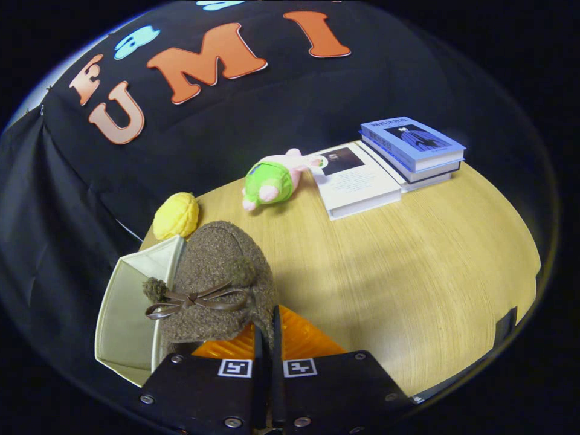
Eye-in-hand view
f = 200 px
1. Which one is farther, camera-wise: the spot at 283,128 or the spot at 196,216?
A. the spot at 196,216 B. the spot at 283,128
B.
2. So how far away from us is the spot at 218,284 in this picture?
A. 193 mm B. 120 mm C. 309 mm
B.
3. Between the spot at 283,128 and the spot at 119,284, what's the distance?
A. 1544 mm B. 3317 mm C. 719 mm
C.
4. Less than 630 mm between the lens and the spot at 341,302?
A. Yes B. No
A.
5. In this picture, how far from the camera is the spot at 324,137?
A. 358 mm B. 686 mm C. 1317 mm D. 2526 mm
B.
6. The spot at 145,157 and the spot at 119,284: which of them is farther from the lens?
A. the spot at 119,284 B. the spot at 145,157
B.
7. Based on this photo, what's the distance between the spot at 196,216 and the spot at 324,137?
A. 1042 mm B. 295 mm C. 554 mm D. 1960 mm
C.
